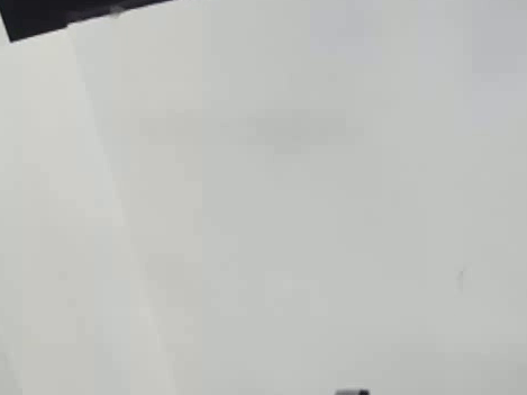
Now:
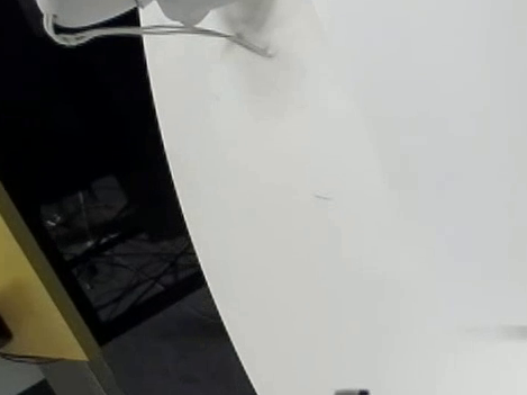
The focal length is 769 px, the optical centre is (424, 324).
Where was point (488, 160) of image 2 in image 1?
[56, 354]
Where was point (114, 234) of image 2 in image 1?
out of view
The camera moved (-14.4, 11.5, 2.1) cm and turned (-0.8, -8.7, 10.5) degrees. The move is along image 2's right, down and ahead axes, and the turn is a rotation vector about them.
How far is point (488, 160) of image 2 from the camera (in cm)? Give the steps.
Match in image 1: (56, 354)
Lens distortion: small
Corrected for the turn = (56, 354) rotated by (0.8, 8.7, -10.5) degrees = (200, 394)
Parallax in x = 200 - 488 = -288 px
Pixels from centre = 200 - 424 = -224 px
Depth = (focal length * move right - pixels from centre * move ahead) / parallax = (769 * (-14.4) - (-224) * 2.1) / (-288) = (-11073.6 - (-470.4)) / (-288) = -10603.2 / (-288) = 36.8 cm
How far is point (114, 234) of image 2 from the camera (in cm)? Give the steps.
Match in image 1: out of view, so can't triangulate
Depth by eye: about 225.5 cm
